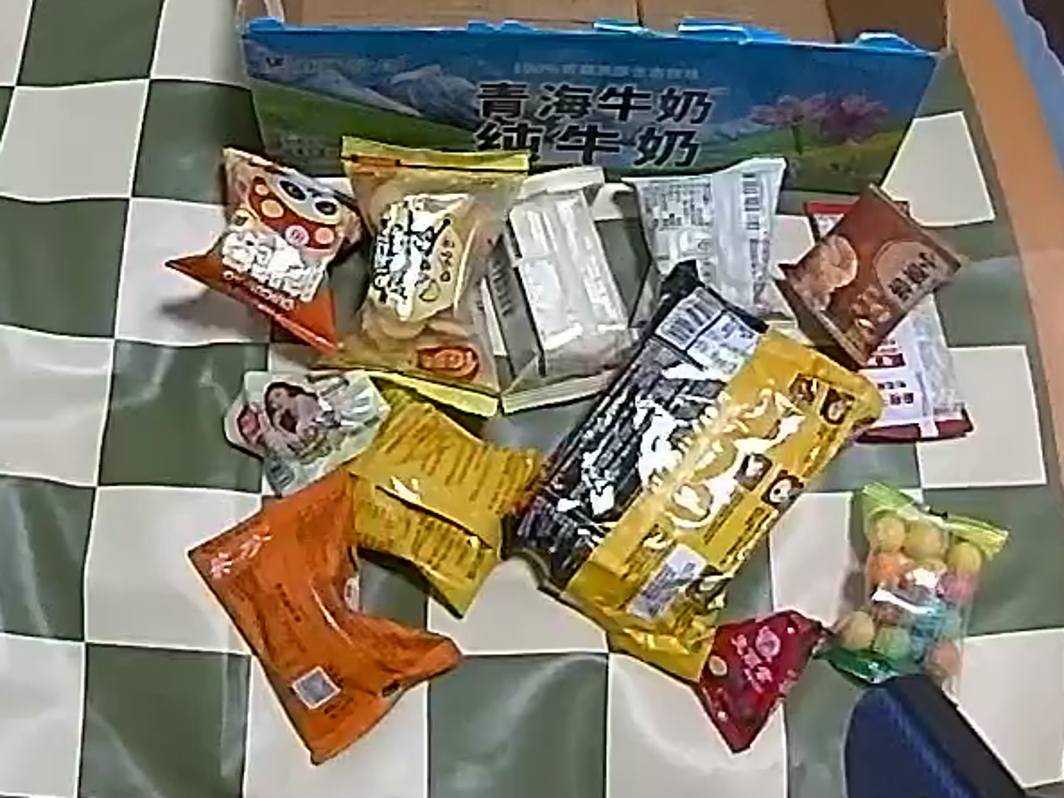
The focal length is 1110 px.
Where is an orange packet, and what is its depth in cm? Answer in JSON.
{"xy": [322, 641], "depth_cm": 45.9}
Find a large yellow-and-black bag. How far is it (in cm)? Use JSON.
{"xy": [698, 479], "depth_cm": 46.4}
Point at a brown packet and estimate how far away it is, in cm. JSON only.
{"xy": [878, 273], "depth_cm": 50.8}
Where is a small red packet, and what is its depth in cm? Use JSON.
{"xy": [761, 667], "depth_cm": 44.4}
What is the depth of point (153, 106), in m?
0.573
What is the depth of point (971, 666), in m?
0.441
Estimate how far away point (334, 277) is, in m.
0.538
